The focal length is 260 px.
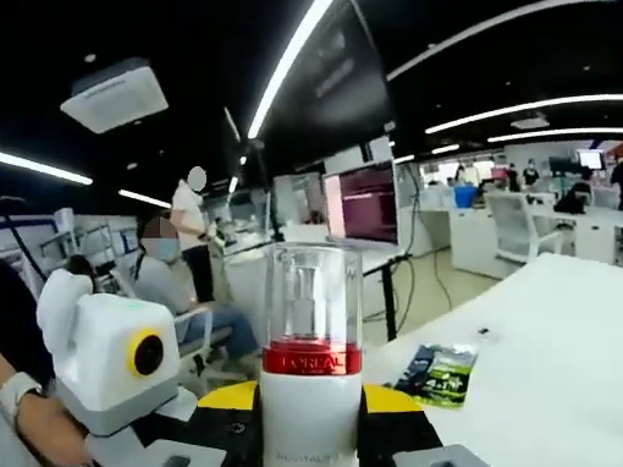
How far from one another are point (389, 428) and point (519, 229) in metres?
1.97

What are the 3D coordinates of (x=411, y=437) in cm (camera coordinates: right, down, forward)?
(3.1, 6.1, 5.7)

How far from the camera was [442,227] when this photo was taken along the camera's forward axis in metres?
3.51

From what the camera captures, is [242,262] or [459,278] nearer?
[242,262]

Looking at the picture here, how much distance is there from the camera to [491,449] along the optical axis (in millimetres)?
161

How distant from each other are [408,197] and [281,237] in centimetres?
287.1

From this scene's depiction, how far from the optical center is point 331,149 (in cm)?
70.2

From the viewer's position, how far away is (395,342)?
457 mm

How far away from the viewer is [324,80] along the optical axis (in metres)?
0.62

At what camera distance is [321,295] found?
0.291 feet

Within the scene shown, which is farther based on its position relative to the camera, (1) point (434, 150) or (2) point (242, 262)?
(1) point (434, 150)

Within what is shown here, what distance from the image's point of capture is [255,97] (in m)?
2.94

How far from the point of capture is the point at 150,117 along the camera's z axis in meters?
2.62

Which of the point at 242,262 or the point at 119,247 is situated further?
the point at 119,247

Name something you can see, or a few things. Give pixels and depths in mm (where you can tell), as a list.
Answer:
- white pump bottle (310, 450): 68 mm
- worktop (564, 389)

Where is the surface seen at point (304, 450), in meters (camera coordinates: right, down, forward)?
(-0.002, 0.076, 0.068)

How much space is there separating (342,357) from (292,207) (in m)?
5.14

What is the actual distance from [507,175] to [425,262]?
10.146 ft
